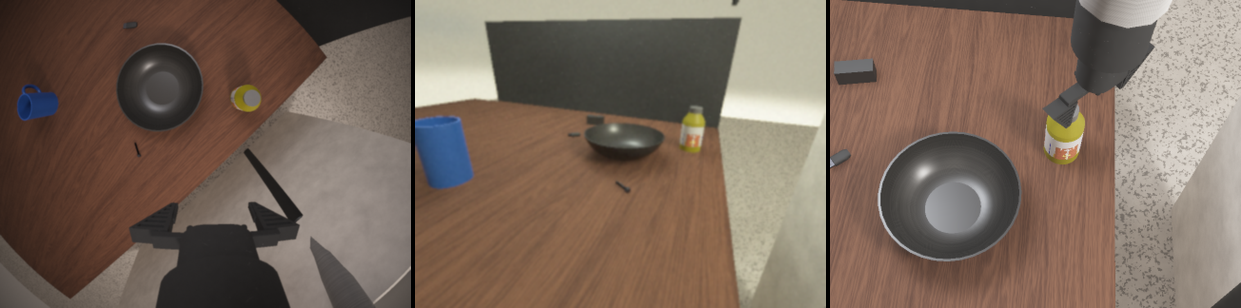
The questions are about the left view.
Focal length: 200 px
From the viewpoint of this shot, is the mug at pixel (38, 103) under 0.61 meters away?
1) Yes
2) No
1

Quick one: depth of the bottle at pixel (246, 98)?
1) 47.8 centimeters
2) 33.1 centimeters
2

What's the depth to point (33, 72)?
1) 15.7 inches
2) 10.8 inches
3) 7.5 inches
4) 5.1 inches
1

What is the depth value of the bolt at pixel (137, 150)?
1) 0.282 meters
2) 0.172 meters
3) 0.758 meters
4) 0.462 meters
4

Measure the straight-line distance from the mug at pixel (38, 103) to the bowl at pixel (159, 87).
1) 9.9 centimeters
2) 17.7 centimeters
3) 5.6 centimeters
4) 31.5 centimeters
4

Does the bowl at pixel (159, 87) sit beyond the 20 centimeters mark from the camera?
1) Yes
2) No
1

